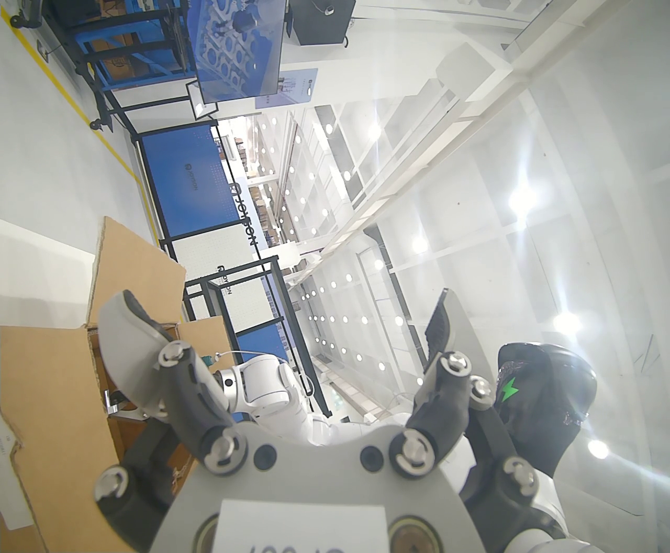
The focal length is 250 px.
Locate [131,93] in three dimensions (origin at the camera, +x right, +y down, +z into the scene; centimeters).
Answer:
(-209.2, -207.0, 258.5)

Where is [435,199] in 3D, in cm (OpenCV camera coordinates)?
(242.7, -171.8, 523.1)

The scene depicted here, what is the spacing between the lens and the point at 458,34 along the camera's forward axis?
3395 millimetres

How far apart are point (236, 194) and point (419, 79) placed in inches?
142.26

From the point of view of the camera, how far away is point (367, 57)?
329.9cm

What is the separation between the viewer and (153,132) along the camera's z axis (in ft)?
10.232

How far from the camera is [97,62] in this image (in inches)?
74.03

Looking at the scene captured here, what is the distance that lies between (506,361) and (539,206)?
15.859 feet

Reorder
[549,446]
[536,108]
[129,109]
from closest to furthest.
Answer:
[549,446] → [129,109] → [536,108]

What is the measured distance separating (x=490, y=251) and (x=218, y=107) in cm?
487.7

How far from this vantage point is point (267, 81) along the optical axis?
8.093ft

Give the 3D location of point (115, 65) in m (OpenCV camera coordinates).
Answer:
(-1.943, -2.048, 2.157)

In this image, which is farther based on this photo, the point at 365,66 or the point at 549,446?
the point at 365,66

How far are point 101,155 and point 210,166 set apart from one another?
4.557 feet

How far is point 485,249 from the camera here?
455.2 cm

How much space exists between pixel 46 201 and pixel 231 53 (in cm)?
187.6

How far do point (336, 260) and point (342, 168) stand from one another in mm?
2417

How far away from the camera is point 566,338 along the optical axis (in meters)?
3.722

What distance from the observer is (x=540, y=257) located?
13.035ft

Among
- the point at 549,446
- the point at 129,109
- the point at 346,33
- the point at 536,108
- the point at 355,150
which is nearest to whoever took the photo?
the point at 549,446

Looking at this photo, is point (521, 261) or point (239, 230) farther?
point (521, 261)

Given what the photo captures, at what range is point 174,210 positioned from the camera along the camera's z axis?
3.124 meters

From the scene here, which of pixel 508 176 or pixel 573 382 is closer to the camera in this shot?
pixel 573 382
